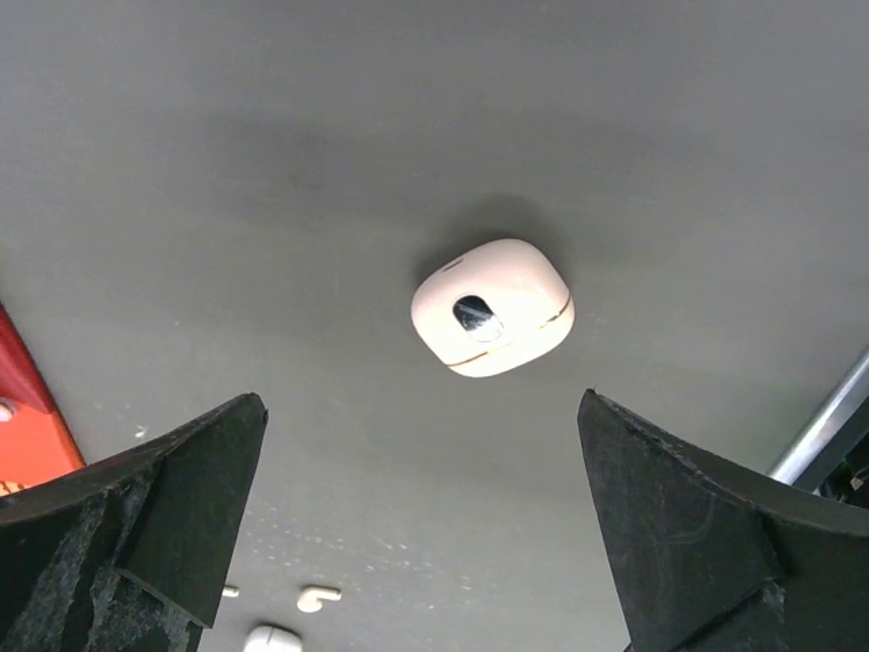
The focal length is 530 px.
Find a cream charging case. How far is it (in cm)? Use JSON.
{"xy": [493, 311], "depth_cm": 17.5}
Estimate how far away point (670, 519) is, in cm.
9.4
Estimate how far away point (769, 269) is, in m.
0.17
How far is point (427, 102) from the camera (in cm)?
16.1
